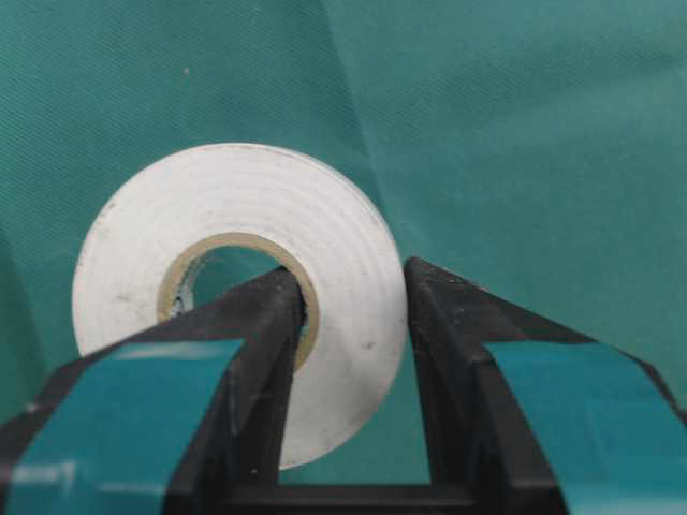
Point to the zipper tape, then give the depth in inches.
I can't tell, because I don't see any zipper tape.
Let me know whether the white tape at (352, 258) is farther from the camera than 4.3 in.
yes
